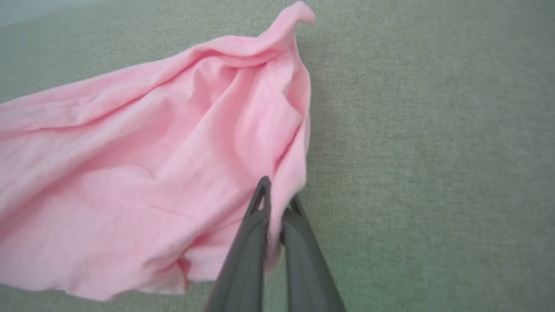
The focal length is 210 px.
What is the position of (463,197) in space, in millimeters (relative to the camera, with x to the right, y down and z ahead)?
(105, 24, 116)

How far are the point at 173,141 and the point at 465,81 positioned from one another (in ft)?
0.675

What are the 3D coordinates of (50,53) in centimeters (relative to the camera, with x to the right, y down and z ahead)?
(-27.8, -12.6, 24.8)

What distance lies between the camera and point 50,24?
297 mm

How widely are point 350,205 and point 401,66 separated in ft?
0.362

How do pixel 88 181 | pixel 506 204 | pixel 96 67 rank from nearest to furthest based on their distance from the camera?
pixel 506 204 < pixel 88 181 < pixel 96 67

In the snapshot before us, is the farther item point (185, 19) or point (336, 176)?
point (185, 19)

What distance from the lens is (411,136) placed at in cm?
13.2

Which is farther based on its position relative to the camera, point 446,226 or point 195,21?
point 195,21

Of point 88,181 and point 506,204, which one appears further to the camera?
point 88,181

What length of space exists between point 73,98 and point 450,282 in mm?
288

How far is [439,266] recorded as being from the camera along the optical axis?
107 millimetres

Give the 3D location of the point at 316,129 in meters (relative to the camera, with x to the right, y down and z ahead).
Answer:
(0.027, -0.017, 0.143)

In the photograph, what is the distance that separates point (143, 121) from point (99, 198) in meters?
0.058

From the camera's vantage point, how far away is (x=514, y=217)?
4.27 inches

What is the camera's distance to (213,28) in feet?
0.679

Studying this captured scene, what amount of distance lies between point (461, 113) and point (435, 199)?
0.203 ft

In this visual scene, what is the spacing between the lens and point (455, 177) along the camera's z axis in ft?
0.394

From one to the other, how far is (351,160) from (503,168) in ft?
0.285

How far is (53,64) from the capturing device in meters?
0.233

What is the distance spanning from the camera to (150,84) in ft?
0.511

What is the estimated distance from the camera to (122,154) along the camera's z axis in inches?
5.73

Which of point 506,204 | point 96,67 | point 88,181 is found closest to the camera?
point 506,204
